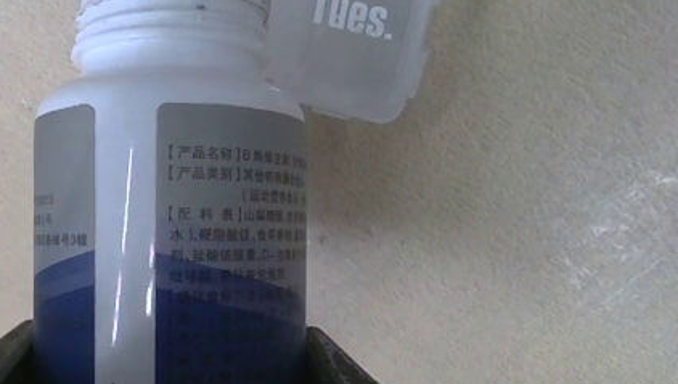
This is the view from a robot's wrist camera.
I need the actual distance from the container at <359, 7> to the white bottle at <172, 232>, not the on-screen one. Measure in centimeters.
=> 7.5 centimeters.
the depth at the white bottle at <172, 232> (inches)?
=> 3.9 inches.
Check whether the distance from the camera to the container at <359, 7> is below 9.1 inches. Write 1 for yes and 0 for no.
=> 1
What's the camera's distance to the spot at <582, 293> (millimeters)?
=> 174 millimeters.
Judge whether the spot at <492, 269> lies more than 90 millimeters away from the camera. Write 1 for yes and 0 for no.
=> 1
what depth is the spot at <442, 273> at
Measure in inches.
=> 7.1 inches.
